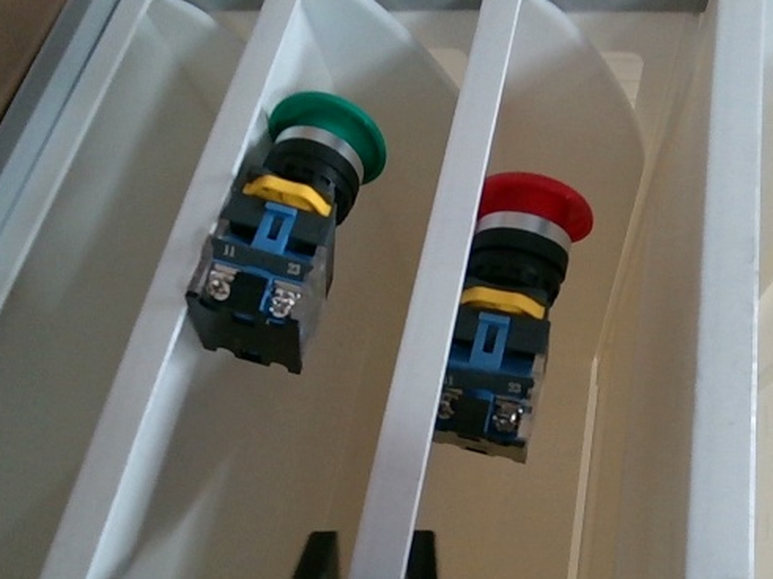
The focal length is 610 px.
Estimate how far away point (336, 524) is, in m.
0.291
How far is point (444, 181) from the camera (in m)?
0.164
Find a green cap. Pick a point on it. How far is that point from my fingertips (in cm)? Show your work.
Where the fingertips would meet: pixel (374, 567), depth ≈ 16.4 cm
Green cap: pixel (325, 110), depth ≈ 18.1 cm
Forward = object depth - fingertip depth = 18.1 - 16.4 = 1.7 cm
Right of the fingertips ≈ -1.6 cm
Down from the fingertips ≈ -13.0 cm
Total distance = √(forward² + right² + down²) = √(1.7² + (-1.6)² + (-13.0)²) = 13.2 cm
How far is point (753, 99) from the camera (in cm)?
15.0
